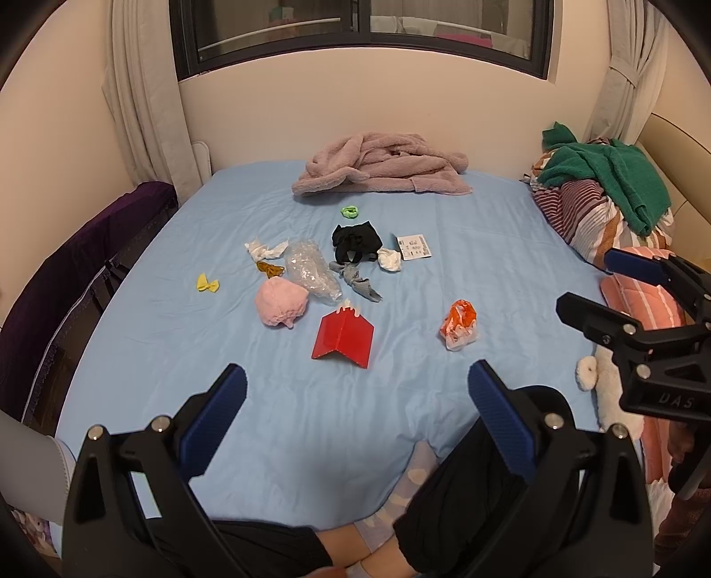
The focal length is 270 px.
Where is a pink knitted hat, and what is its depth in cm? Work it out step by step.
Position in the image: (280, 299)
Endpoints: (257, 293), (302, 314)
Span in the image = √((302 − 257)² + (314 − 293)²) = 50 px
Real span ≈ 9.6 cm
Distance from the camera = focal length × real span ÷ span in the image = 270 × 9.6 ÷ 50 = 51.8 cm
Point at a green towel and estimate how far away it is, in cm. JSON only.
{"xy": [576, 165], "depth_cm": 60.9}
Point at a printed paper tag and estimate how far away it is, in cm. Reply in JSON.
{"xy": [413, 247], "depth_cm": 66.5}
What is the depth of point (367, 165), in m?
0.844
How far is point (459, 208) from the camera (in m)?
0.791
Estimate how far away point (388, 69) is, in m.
0.750
